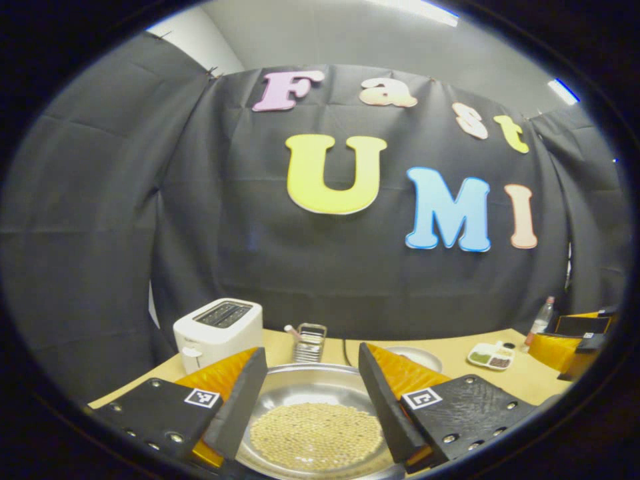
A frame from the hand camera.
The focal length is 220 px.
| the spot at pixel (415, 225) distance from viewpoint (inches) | 27.0 |
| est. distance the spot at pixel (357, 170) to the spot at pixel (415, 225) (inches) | 11.5 |
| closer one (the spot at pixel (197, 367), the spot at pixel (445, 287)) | spot at pixel (197, 367) |
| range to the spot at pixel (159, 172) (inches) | 25.1 |
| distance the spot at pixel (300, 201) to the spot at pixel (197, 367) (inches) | 23.9 |
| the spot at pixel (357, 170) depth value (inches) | 27.3 |
